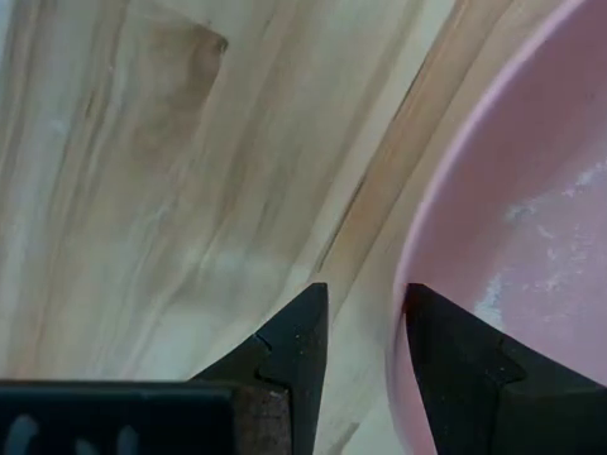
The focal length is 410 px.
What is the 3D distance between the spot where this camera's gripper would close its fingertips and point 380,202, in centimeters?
2.9

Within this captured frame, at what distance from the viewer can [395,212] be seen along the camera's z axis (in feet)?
0.390

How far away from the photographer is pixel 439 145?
0.368ft

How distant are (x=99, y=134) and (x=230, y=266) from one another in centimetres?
4.8

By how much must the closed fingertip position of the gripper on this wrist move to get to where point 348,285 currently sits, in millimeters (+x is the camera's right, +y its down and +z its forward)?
(-5, -2, 19)

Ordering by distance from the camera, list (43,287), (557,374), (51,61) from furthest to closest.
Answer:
(43,287)
(51,61)
(557,374)

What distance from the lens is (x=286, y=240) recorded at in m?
0.120

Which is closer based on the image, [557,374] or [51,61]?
[557,374]

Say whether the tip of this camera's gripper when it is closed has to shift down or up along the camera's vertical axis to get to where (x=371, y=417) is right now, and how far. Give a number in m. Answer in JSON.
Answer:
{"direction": "down", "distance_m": 0.050}

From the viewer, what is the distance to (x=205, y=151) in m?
0.109

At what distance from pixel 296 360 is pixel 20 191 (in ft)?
0.292

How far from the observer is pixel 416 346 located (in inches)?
3.61

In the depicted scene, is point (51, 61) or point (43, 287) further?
point (43, 287)

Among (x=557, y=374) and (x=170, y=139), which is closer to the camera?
(x=557, y=374)

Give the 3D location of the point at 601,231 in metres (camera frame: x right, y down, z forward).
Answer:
(0.093, 0.001, 0.120)

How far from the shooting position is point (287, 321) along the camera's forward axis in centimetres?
8.0

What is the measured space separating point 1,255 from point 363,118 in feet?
0.341

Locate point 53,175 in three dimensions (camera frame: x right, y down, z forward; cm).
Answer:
(-6.3, -1.3, 10.9)

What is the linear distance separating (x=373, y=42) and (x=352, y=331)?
8.7 centimetres

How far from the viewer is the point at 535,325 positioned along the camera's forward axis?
13.0 centimetres

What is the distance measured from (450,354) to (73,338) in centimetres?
11.0

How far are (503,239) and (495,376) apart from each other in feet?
0.230

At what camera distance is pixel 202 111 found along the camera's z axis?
0.345 feet

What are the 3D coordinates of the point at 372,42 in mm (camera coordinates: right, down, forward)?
(17, -46, 101)

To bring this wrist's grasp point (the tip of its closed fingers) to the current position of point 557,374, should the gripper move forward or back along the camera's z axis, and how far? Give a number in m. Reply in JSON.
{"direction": "back", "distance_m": 0.050}

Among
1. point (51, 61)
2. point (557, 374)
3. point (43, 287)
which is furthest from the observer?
point (43, 287)

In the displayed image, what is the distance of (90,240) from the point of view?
0.380 feet
